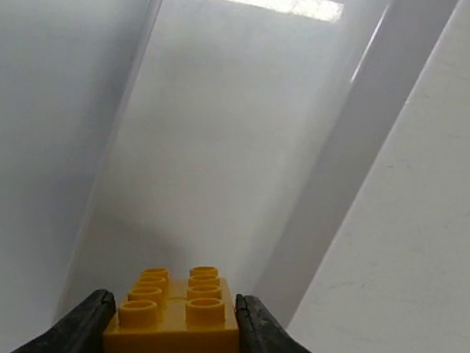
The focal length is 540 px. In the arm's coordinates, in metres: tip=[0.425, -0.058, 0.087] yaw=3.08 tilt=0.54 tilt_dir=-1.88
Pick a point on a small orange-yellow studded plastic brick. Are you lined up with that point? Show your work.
Small orange-yellow studded plastic brick: pixel (171, 339)
Going straight down, the gripper lands at: (176, 306)
Gap right in the image ≈ -0.004 m
Gap up in the image ≈ 0.006 m (measured parallel to the ground, though from here the point appears below the landing spot)
Image right, in the arm's axes = (cos(yaw), sin(yaw)) = (cos(3.08), sin(3.08)) = (-0.998, 0.062)
Image up, in the arm's axes = (-sin(yaw), cos(yaw)) = (-0.062, -0.998)
Move = gap right · image right + gap up · image up = -0.004 · (-0.998, 0.062) + 0.006 · (-0.062, -0.998) = (0.004, -0.006) m
New position = tip + move = (0.425, -0.058) + (0.004, -0.006) = (0.429, -0.064) m
Distance to move = √(0.004² + (-0.006)²) = 0.007 m
Lined up (within 0.02 m)? 0.007 < 0.02, so yes
